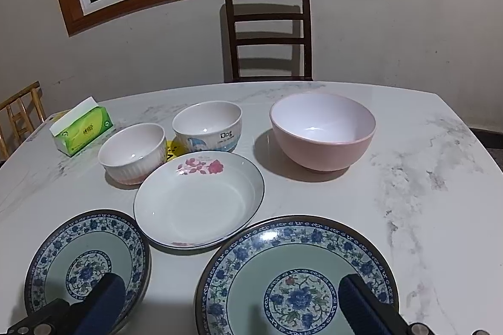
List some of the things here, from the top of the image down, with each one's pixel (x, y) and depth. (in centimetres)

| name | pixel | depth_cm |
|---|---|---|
| green tissue pack | [82, 124] | 51.1 |
| small white bowl | [216, 125] | 45.9 |
| pink bowl | [319, 132] | 41.3 |
| small white bowl | [129, 156] | 43.2 |
| white floral dish | [201, 199] | 36.0 |
| blue floral plate | [92, 244] | 32.2 |

